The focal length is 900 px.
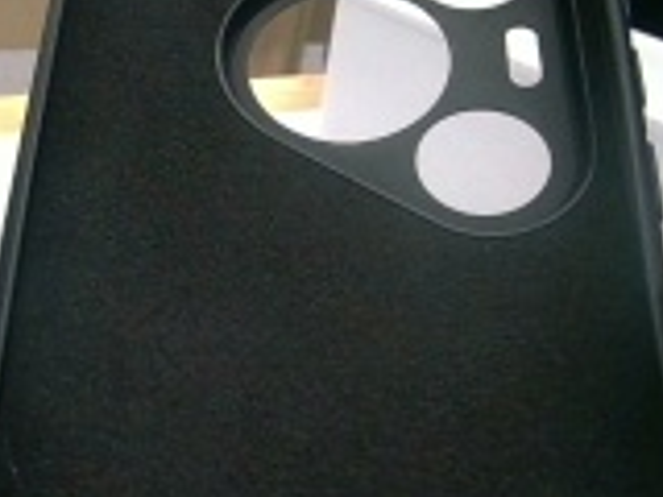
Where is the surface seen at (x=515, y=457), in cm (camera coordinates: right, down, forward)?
(1.9, 2.2, 9.4)

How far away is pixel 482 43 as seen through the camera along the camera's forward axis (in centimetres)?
12.0

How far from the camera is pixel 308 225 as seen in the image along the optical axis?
107 mm

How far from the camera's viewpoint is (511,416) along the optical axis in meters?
0.096

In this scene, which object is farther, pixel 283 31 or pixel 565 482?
pixel 283 31

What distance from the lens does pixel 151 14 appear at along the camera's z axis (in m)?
0.121

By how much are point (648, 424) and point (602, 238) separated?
0.021m

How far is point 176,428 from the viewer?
9.5 centimetres

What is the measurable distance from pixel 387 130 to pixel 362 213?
24.7 centimetres

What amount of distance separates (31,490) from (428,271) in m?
0.050

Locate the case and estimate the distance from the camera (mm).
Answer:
(325,436), 95 mm

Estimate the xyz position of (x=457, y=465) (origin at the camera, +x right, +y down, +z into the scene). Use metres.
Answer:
(0.013, 0.023, 0.094)

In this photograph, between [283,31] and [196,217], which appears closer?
[196,217]

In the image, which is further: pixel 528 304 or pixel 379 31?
pixel 379 31

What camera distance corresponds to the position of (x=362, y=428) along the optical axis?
0.315ft

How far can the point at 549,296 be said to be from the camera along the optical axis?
101 mm

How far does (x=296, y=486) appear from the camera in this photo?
9.3cm
